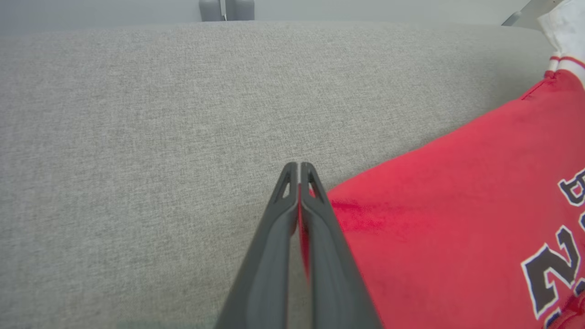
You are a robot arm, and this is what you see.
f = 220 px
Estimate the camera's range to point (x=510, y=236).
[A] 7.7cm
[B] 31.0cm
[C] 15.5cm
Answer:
C
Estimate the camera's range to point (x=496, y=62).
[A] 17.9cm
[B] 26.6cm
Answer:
B
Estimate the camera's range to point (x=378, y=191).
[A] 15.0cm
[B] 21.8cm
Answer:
A
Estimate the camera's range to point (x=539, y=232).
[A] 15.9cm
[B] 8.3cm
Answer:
A
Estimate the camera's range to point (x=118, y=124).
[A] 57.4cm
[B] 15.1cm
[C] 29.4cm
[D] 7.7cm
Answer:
B
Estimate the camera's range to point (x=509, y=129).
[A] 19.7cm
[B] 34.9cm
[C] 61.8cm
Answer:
A
